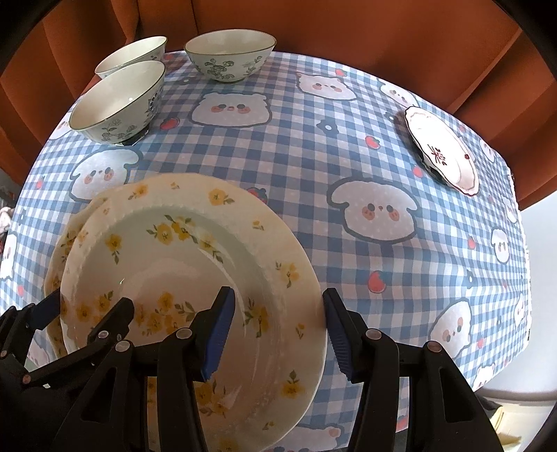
How much farther the spot at pixel x=421, y=179 is than the spot at pixel x=188, y=258 from the camera: 11.0cm.
Between the spot at pixel x=233, y=151 and the spot at pixel x=334, y=59, the one lying at greater depth is the spot at pixel x=334, y=59.
From where the picture was taken, the spot at pixel x=394, y=151 is about 25.2cm away.
The spot at pixel x=251, y=133 appears at a camera distance of 22.4cm.
The estimated depth of the spot at pixel x=437, y=215 from the camera is 22.9cm.
Taking depth into account, the spot at pixel x=188, y=258 and the spot at pixel x=394, y=151 are 29.0cm apart.
The spot at pixel x=421, y=179 lies at a distance from the spot at pixel x=251, y=133 of about 23.8cm.
